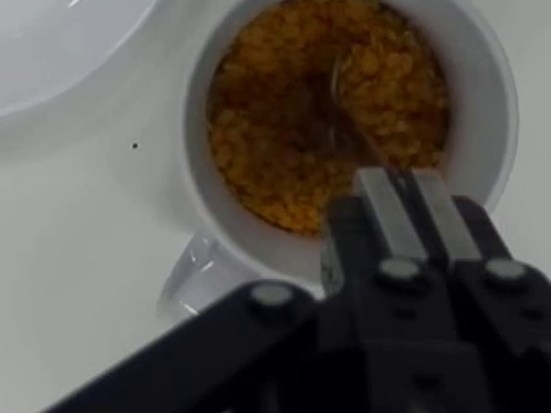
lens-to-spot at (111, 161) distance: 33 centimeters
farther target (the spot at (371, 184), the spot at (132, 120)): the spot at (132, 120)
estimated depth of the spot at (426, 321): 11 centimeters
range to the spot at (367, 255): 14 centimeters
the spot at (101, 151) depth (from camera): 33 centimeters
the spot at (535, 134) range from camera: 33 centimeters
